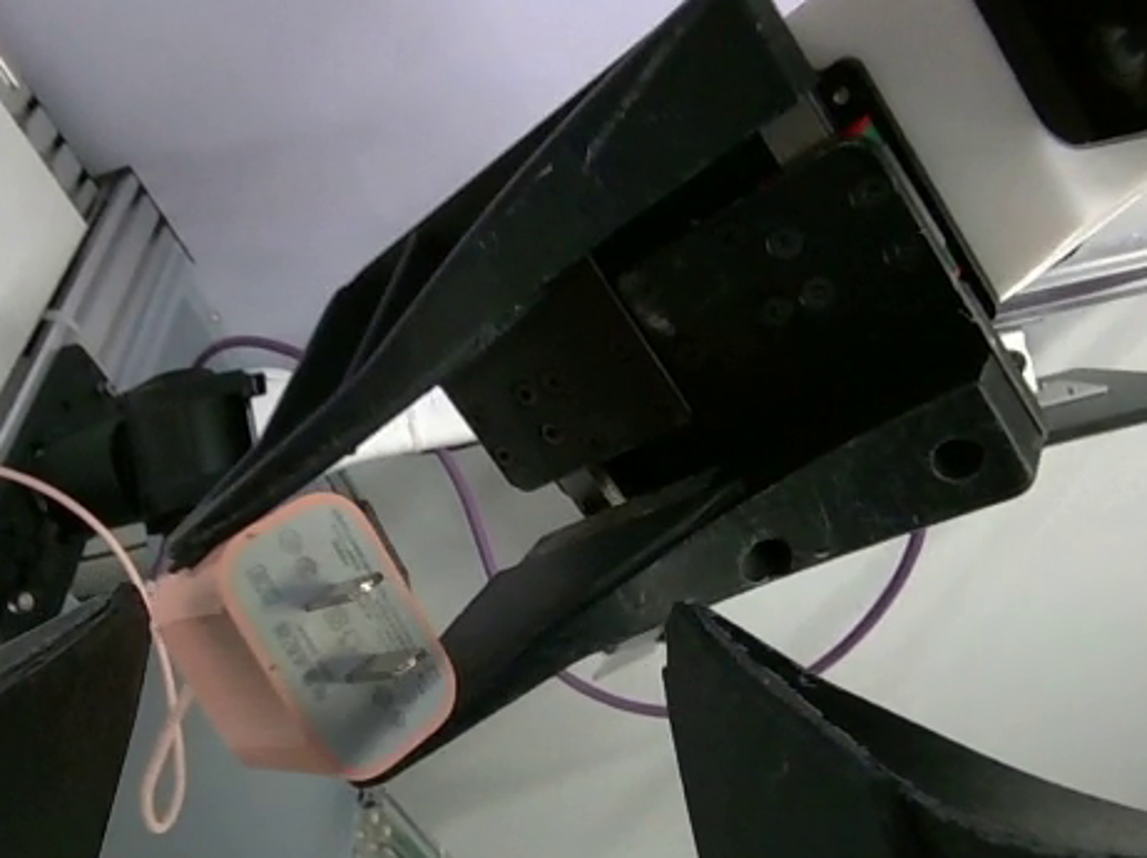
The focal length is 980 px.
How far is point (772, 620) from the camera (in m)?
1.221
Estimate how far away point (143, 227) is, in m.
0.748
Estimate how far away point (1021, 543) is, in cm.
113.5
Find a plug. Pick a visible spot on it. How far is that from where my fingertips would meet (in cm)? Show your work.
Where the fingertips would meet: pixel (403, 617), depth ≈ 14.9 cm
Plug: pixel (304, 645), depth ≈ 14.5 cm
Forward = object depth - fingertip depth = 14.5 - 14.9 = -0.4 cm
Right of the fingertips ≈ -1.5 cm
Down from the fingertips ≈ 0.4 cm
Distance = sqrt(forward^2 + right^2 + down^2) = sqrt((-0.4)^2 + (-1.5)^2 + 0.4^2) = 1.6 cm
